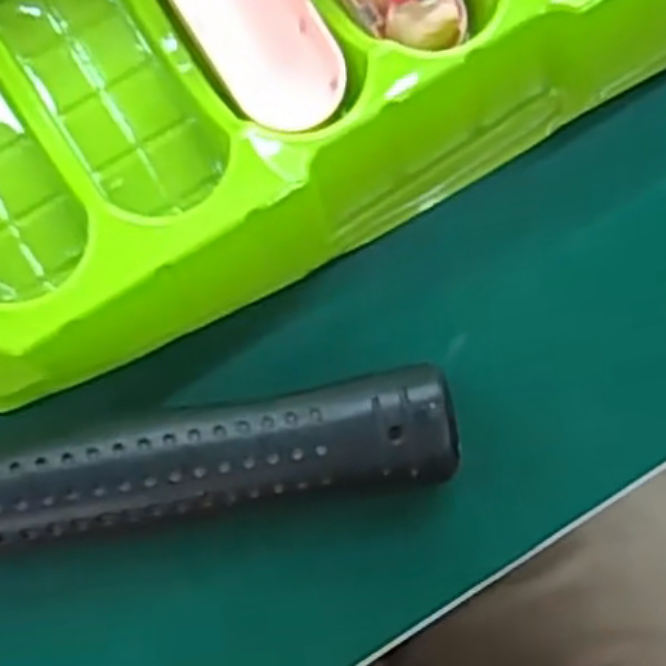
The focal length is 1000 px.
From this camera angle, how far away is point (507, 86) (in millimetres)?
212

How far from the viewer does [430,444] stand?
0.200 m

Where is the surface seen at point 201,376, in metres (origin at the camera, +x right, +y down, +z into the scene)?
(-0.029, 0.010, 0.219)

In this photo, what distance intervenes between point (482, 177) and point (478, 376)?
0.144ft

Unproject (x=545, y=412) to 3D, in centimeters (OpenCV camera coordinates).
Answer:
(4.8, 1.8, 22.2)

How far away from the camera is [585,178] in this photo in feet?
0.745

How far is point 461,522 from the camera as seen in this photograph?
21.9 cm

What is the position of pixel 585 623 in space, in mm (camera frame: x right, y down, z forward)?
(105, 120, 402)

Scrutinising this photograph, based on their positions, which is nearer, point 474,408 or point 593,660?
point 474,408

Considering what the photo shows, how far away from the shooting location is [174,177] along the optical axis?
21.7cm

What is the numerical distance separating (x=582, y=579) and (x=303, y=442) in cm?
24.9

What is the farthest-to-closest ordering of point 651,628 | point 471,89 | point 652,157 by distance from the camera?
1. point 651,628
2. point 652,157
3. point 471,89

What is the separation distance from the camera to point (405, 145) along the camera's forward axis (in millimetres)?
207

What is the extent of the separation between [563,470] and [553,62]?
8.7cm

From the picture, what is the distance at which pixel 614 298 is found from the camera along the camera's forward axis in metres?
0.225

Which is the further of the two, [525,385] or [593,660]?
[593,660]

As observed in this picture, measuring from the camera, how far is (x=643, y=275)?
0.226 meters

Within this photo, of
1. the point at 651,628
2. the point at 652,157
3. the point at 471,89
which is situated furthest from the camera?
the point at 651,628

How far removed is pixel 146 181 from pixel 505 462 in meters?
0.099

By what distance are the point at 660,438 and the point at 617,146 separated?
66 millimetres

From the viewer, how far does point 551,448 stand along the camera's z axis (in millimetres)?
221

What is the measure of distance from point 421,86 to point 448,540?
96mm

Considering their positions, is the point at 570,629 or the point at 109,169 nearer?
the point at 109,169
